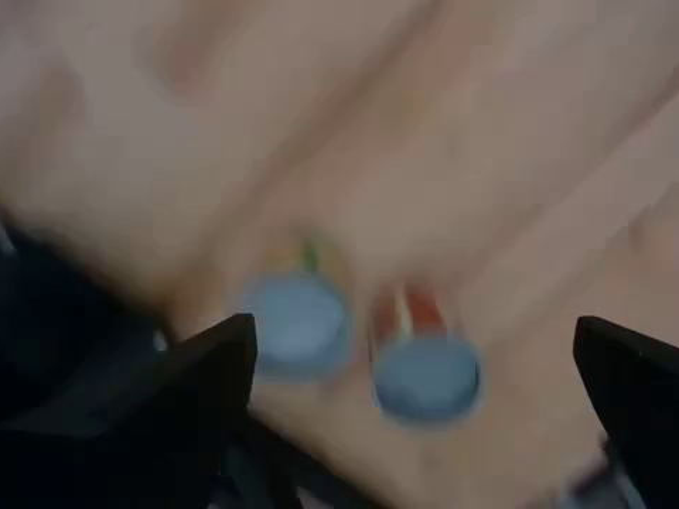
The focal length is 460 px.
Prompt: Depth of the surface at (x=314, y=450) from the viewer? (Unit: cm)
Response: 34.5 cm

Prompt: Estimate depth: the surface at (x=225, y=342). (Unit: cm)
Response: 9.1 cm

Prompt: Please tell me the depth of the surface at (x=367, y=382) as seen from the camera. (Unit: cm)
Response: 32.6 cm

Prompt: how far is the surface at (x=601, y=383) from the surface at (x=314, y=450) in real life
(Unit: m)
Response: 0.291 m

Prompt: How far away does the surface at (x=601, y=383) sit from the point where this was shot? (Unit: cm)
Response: 9.0 cm

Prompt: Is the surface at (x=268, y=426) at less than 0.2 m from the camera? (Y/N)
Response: N

